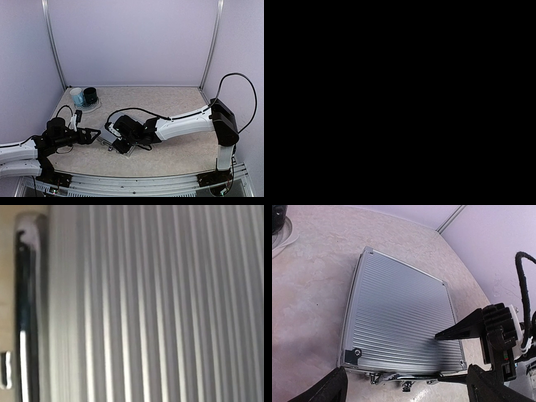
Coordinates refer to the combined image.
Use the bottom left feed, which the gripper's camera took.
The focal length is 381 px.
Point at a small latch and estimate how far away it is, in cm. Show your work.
Location: (5, 370)
Opposite edges: (4, 351), (5, 388)
Size in pixels = √((5 − 4)² + (388 − 351)²) = 37 px
Real size ≈ 1.4 cm
Distance from the camera = focal length × real size / size in pixels = 381 × 1.4 / 37 = 14.4 cm
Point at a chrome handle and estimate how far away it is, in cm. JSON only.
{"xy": [29, 338], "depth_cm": 9.8}
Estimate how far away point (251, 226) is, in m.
0.11
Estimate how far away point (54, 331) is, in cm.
9.5
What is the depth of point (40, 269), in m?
0.10
